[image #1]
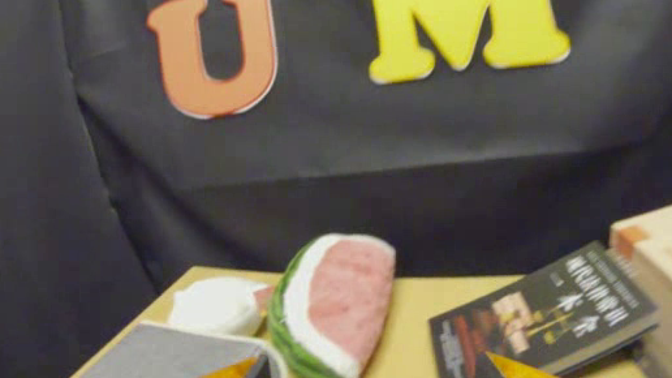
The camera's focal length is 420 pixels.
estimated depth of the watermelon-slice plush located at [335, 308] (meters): 0.501
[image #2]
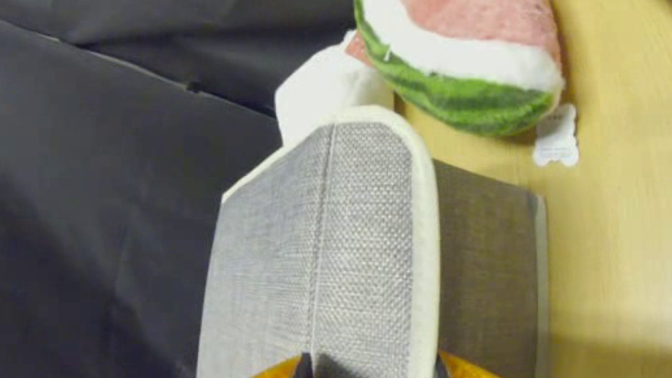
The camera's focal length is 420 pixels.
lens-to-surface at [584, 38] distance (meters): 0.274
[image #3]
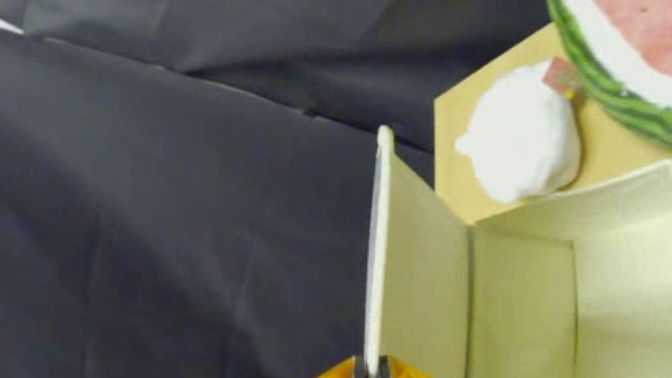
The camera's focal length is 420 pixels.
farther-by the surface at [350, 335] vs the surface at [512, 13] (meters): 0.457
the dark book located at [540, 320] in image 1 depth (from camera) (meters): 0.422
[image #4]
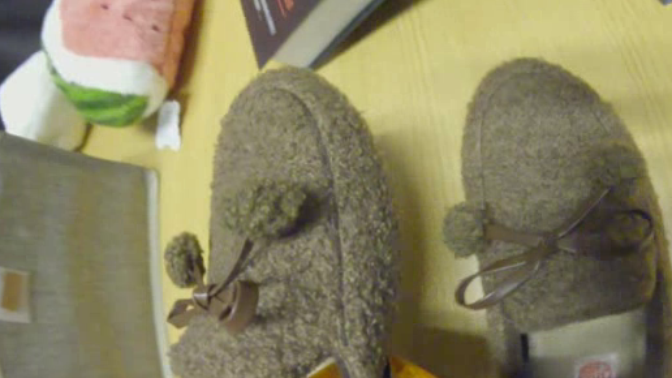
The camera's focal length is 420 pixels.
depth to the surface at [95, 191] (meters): 0.308
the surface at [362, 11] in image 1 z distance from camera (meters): 0.694
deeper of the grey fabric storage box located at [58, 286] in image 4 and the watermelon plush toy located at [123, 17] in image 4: watermelon plush toy
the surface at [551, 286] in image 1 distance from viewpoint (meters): 0.461
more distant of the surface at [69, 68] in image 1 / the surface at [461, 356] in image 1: surface at [69, 68] in image 1
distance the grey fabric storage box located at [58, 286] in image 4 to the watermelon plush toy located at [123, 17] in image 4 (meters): 0.259
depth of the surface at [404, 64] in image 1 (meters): 0.702
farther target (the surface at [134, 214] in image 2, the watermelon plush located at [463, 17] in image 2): surface at [134, 214] in image 2
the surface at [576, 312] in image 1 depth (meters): 0.398
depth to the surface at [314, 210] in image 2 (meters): 0.176
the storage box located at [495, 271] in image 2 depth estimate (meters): 0.210
